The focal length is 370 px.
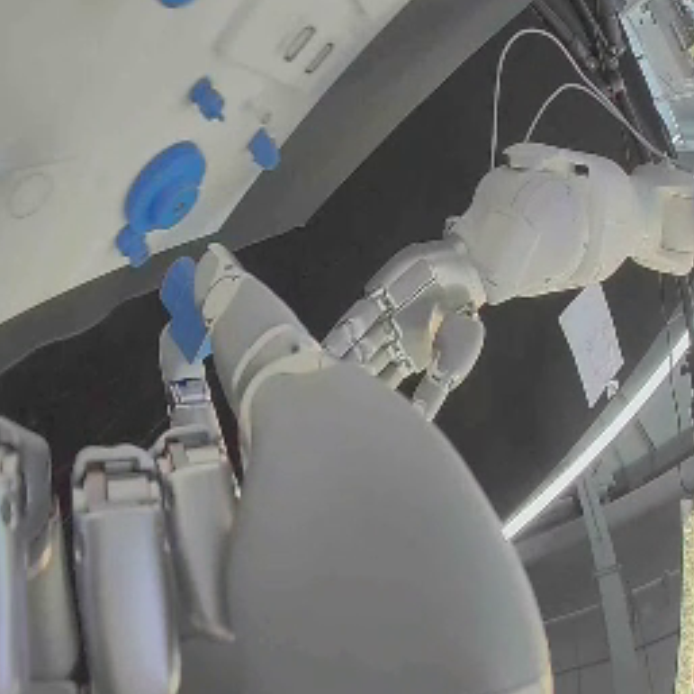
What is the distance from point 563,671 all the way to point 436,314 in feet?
10.42

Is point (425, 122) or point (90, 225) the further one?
point (425, 122)

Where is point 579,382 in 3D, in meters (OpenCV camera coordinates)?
(0.826, 0.075, 1.172)

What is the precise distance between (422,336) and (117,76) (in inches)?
9.77

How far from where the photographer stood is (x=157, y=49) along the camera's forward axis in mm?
131

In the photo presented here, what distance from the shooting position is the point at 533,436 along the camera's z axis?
118.8 cm

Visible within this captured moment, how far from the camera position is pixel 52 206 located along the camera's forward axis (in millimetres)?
144

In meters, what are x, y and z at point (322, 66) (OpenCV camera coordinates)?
(-0.012, -0.173, 0.254)

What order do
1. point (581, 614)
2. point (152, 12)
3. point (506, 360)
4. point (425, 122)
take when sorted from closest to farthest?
1. point (152, 12)
2. point (425, 122)
3. point (506, 360)
4. point (581, 614)

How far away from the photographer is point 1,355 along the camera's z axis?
18.7cm

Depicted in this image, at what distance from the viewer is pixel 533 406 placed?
116.7 cm

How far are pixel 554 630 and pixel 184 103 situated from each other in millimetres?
3375

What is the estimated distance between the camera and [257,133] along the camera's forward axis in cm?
28.4

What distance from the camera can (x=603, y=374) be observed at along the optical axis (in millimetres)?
1176

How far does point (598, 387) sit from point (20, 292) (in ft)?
4.95

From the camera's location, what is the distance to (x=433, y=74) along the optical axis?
542 mm

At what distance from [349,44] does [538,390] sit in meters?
1.14

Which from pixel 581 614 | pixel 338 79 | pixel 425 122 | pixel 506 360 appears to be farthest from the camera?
pixel 581 614

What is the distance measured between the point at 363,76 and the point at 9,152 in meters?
0.34

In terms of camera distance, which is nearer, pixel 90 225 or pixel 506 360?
pixel 90 225

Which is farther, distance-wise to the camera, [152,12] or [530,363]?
[530,363]

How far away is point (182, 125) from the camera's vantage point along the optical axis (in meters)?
0.19

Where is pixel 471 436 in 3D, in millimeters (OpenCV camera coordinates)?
(412, 223, 1159)
